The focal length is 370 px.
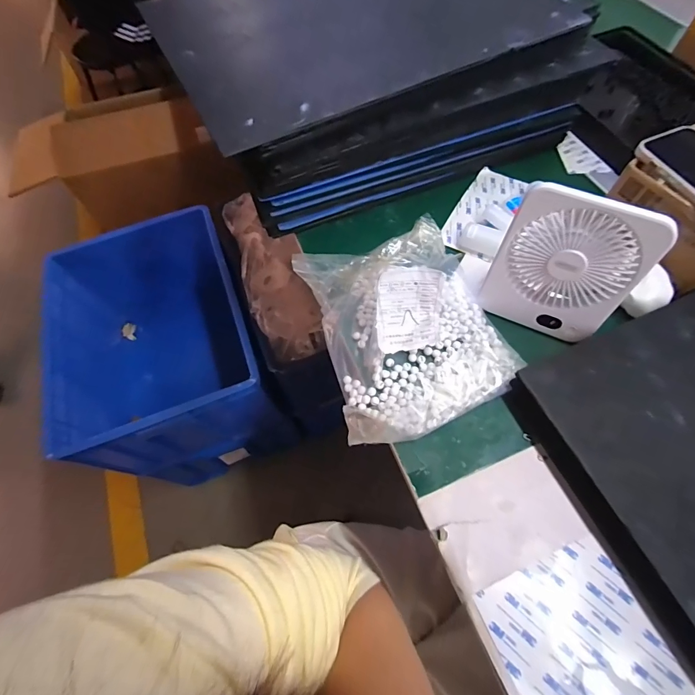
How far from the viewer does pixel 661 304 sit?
1.356ft

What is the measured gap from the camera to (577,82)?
49.4cm

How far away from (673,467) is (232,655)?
0.379m

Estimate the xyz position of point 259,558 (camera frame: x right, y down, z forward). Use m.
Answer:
(-0.063, 0.151, 0.266)

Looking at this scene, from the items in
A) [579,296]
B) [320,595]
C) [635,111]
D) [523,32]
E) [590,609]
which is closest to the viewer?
[320,595]

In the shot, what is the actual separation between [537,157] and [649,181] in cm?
20.8

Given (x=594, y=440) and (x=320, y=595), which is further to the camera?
(x=594, y=440)

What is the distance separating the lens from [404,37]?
18.89 inches

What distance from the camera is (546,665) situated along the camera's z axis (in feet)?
1.010

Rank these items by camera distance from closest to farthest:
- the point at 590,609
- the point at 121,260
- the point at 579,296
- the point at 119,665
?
1. the point at 119,665
2. the point at 590,609
3. the point at 579,296
4. the point at 121,260

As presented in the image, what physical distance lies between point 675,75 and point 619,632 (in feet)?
2.784

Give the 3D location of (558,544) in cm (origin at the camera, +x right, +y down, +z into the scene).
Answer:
(19.7, 18.4, 34.8)

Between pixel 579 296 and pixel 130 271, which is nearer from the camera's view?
pixel 579 296

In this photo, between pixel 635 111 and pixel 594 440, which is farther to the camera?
pixel 635 111

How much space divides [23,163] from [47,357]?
3.655 ft

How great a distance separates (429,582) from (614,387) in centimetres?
34.9

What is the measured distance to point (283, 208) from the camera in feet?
1.644

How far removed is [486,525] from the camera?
355 mm

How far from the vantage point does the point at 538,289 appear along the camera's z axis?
0.411 metres

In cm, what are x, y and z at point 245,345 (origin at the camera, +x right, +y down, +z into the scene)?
(-21.2, -0.4, 77.4)

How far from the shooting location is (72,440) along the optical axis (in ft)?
2.455

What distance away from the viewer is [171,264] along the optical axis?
1.065 meters

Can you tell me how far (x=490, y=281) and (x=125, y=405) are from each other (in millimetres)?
1155
